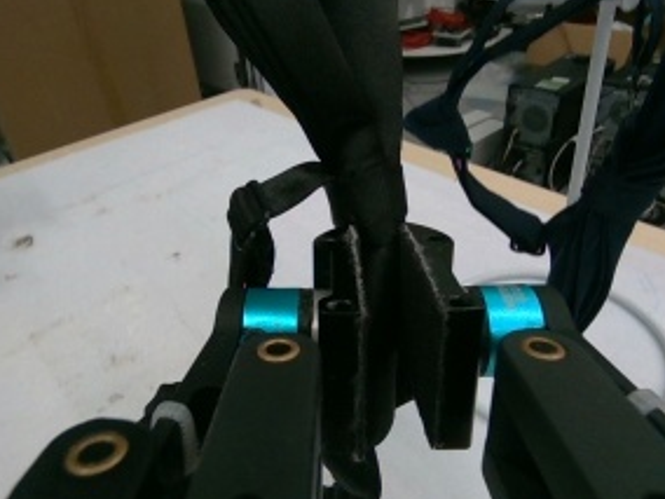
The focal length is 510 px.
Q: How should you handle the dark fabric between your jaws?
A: Keep a firm grip on it and move slowly so the loose straps don't snag on anything.
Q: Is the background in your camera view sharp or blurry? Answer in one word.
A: Blurry
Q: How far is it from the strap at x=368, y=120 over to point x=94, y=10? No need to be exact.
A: 202 centimeters.
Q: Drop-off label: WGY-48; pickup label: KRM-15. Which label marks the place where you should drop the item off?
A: The drop-off label is WGY-48.
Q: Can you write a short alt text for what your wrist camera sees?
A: A black gripper with bright blue accents closes around dark fabric above a scuffed white tabletop.
